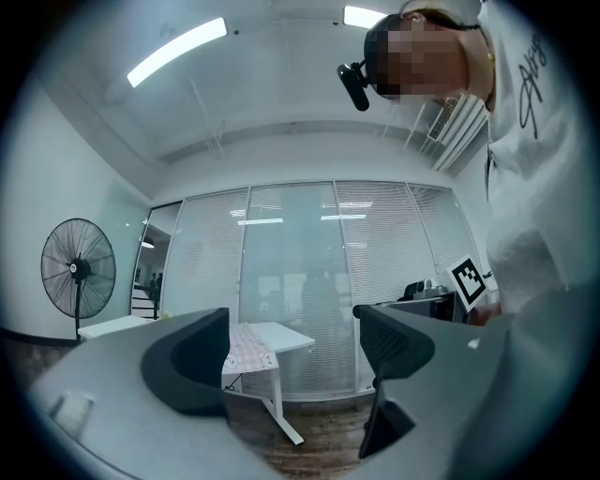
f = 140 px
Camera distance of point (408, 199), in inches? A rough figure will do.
About 64 in.
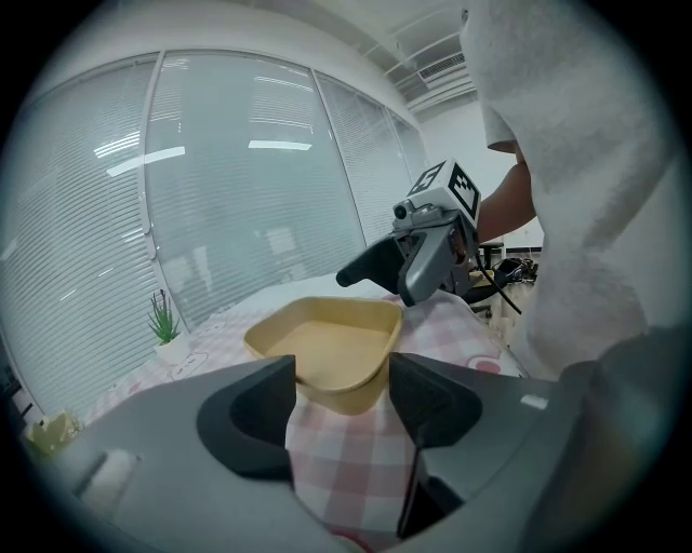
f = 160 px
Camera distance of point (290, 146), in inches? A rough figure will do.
About 29 in.
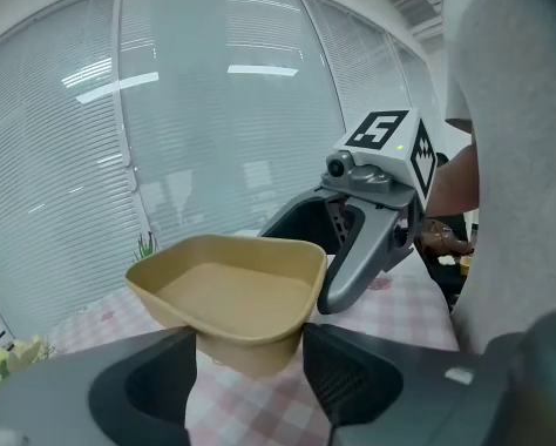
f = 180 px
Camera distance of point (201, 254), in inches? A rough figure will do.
About 7 in.
